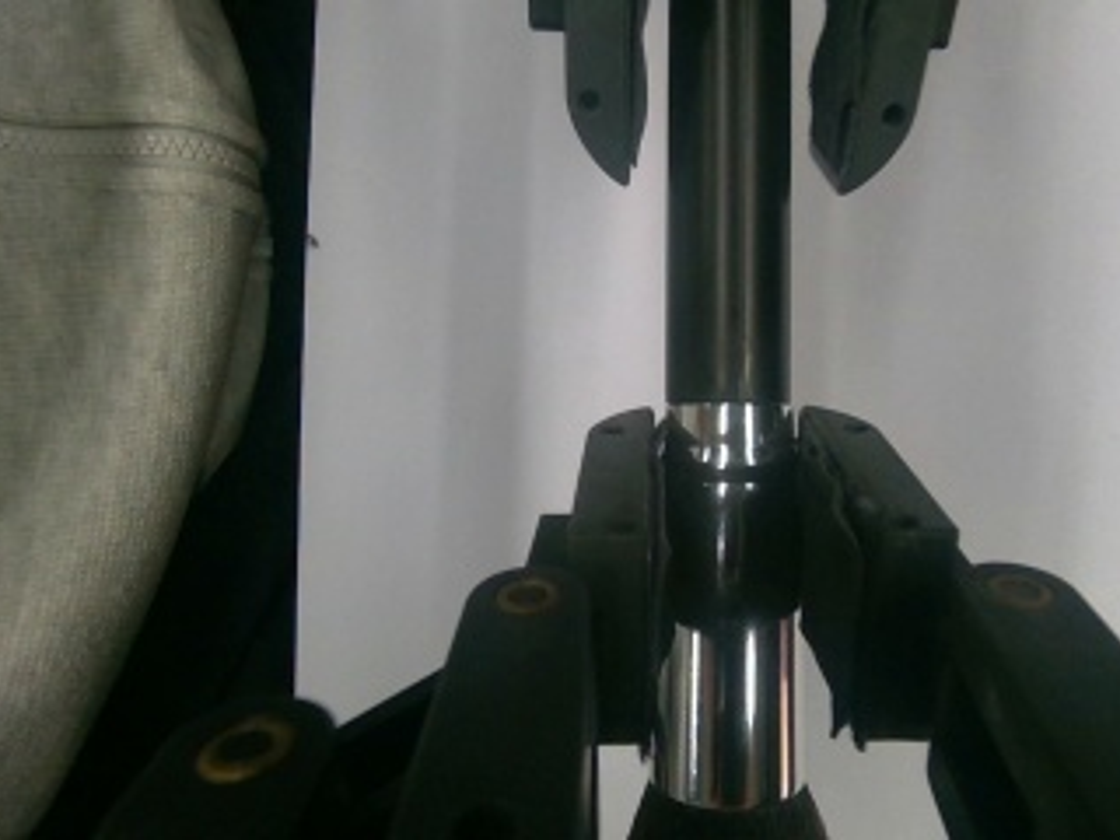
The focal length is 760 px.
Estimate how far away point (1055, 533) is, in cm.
20.2
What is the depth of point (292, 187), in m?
0.24
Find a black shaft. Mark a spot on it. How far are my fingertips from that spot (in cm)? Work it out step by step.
Where the fingertips would meet: pixel (720, 478), depth ≈ 11.2 cm
Black shaft: pixel (740, 264), depth ≈ 9.1 cm
Ahead = object depth - fingertip depth = 9.1 - 11.2 = -2.1 cm
Right of the fingertips ≈ 0.1 cm
Down from the fingertips ≈ -2.7 cm
Total distance = √(ahead² + right² + down²) = √((-2.1)² + 0.1² + (-2.7)²) = 3.4 cm
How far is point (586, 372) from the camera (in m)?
0.19
